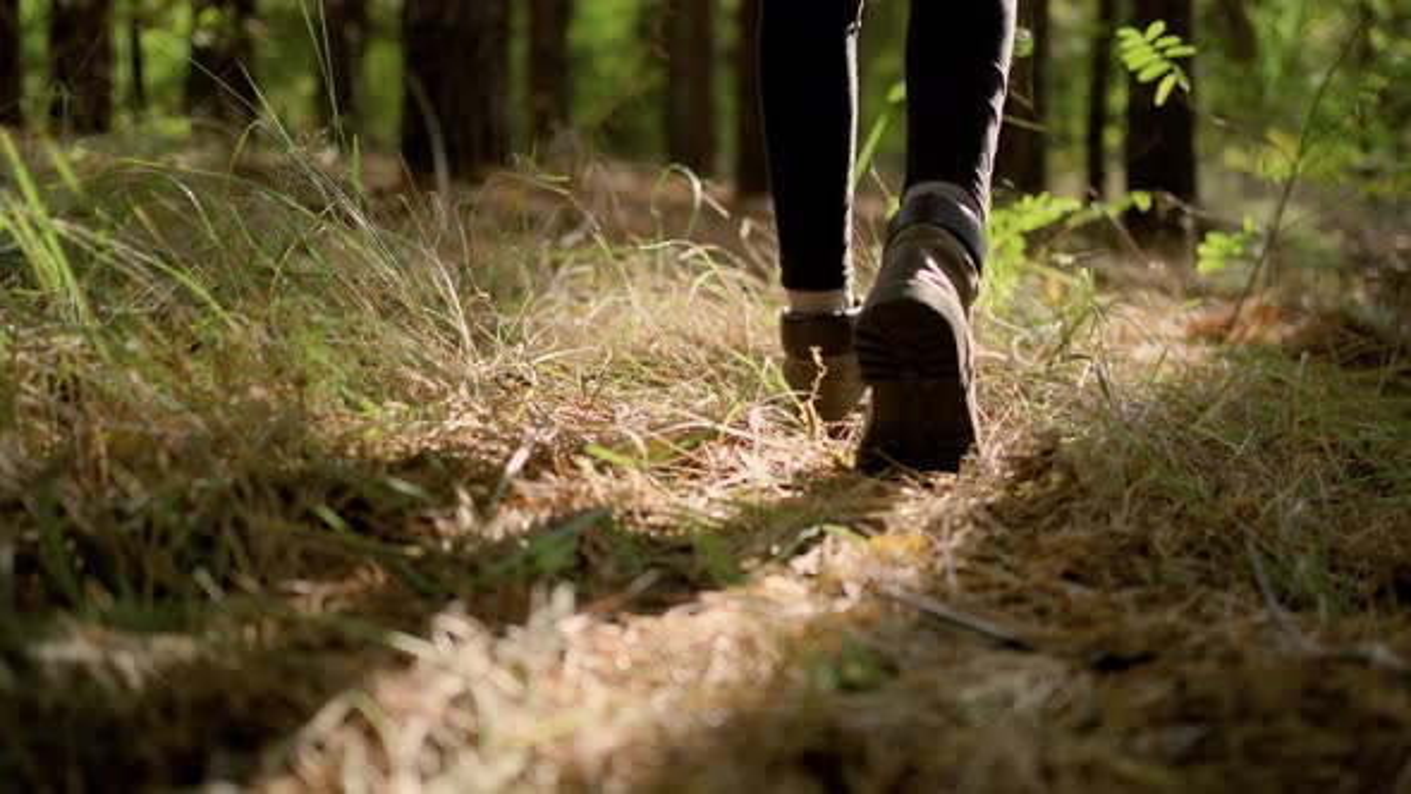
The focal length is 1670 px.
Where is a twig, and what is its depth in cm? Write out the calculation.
Pixel: (1295, 175)
Opposite edges: (1228, 340), (1364, 10)
Apparent size = sqrt((1364 - 1228)^2 + (340 - 10)^2) = 357 px
Physical size: about 38.6 cm
Distance = focal length * physical size / apparent size = 1670 * 38.6 / 357 = 180.6 cm
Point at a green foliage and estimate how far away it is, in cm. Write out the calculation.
Pixel: (1156, 58)
Opposite edges: (1125, 27), (1187, 92)
Apparent size = sqrt((1187 - 1125)^2 + (92 - 27)^2) = 90 px
Physical size: about 9.7 cm
Distance = focal length * physical size / apparent size = 1670 * 9.7 / 90 = 180.0 cm
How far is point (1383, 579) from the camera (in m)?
1.269
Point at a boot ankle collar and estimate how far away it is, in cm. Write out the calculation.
Pixel: (945, 221)
Opposite edges: (902, 206), (984, 237)
Apparent size = sqrt((984 - 902)^2 + (237 - 206)^2) = 88 px
Physical size: about 7.3 cm
Distance = focal length * physical size / apparent size = 1670 * 7.3 / 88 = 138.5 cm
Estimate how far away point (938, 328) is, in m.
1.329
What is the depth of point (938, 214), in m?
1.390
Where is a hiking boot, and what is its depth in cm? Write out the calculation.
Pixel: (921, 340)
Opposite edges: (909, 467), (933, 194)
Apparent size = sqrt((933 - 909)^2 + (467 - 194)^2) = 274 px
Physical size: about 22.3 cm
Distance = focal length * physical size / apparent size = 1670 * 22.3 / 274 = 135.9 cm
